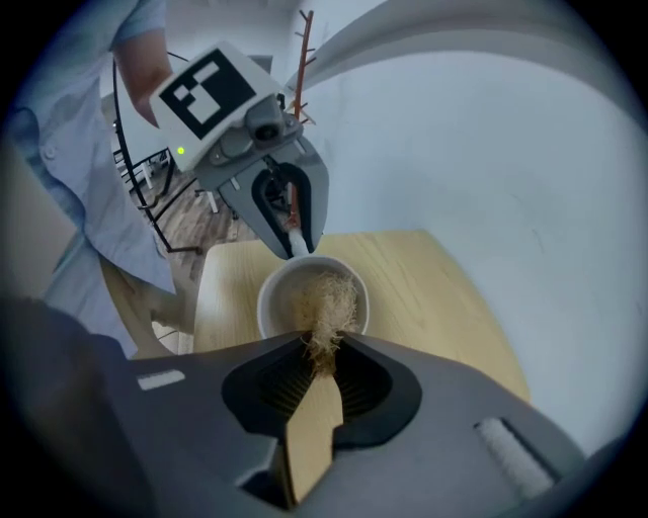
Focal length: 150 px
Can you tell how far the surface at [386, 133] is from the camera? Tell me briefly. Measured from the camera, the surface at [386, 133] is 50.0 cm away.
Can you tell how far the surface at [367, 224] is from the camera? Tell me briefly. Measured from the camera, the surface at [367, 224] is 77.5 cm away.
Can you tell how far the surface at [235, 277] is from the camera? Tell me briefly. Measured from the camera, the surface at [235, 277] is 23.7 cm away.
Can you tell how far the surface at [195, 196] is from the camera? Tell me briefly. Measured from the camera, the surface at [195, 196] is 174.4 cm away.
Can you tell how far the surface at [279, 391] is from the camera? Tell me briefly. Measured from the camera, the surface at [279, 391] is 6.2 cm away.
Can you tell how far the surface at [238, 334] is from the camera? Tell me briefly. Measured from the camera, the surface at [238, 334] is 18.2 cm away.
